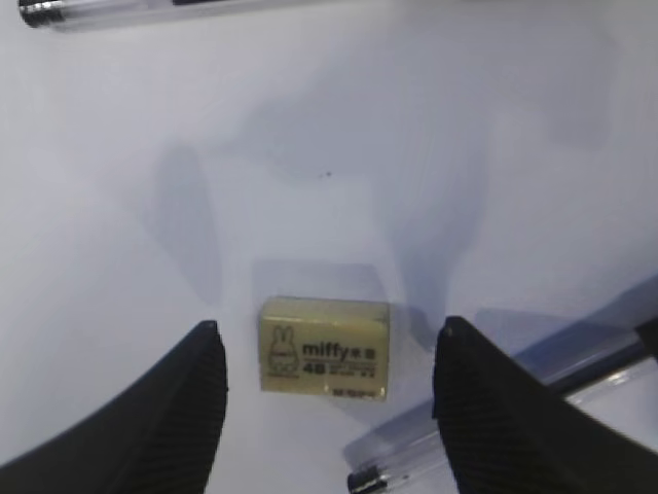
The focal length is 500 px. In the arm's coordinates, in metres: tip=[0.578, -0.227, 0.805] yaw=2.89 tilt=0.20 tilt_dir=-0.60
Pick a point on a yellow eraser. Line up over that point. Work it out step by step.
Yellow eraser: at (324, 346)
Where the gripper would land: (326, 331)
Error right in the picture ≈ -0.001 m
Error up in the picture ≈ -0.004 m
Picture right, in the arm's axes = (cos(yaw), sin(yaw)) = (cos(2.89), sin(2.89)) = (-0.969, 0.249)
Picture up, in the arm's axes = (-sin(yaw), cos(yaw)) = (-0.249, -0.969)
Move = error right × picture right + error up × picture up = -0.001 × (-0.969, 0.249) + (-0.004) × (-0.249, -0.969) = (0.002, 0.004) m
Target = tip + move = (0.578, -0.227) + (0.002, 0.004) = (0.580, -0.223) m
Length of the move = √(0.002² + 0.004²) = 0.004 m
Lined up already (within 0.02 m)? 0.004 < 0.02, so yes
